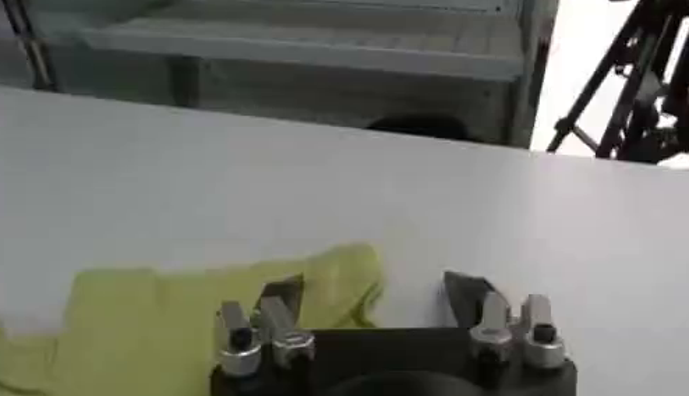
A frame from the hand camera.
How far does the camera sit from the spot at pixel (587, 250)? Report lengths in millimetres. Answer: 245
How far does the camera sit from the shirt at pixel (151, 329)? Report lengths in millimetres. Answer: 208
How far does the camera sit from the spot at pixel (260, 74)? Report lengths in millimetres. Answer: 1292
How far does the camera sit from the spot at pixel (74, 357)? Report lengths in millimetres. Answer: 197
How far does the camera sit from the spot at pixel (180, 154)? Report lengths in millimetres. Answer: 354
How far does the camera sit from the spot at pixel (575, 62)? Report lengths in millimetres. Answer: 1102
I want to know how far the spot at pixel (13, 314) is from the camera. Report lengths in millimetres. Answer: 218
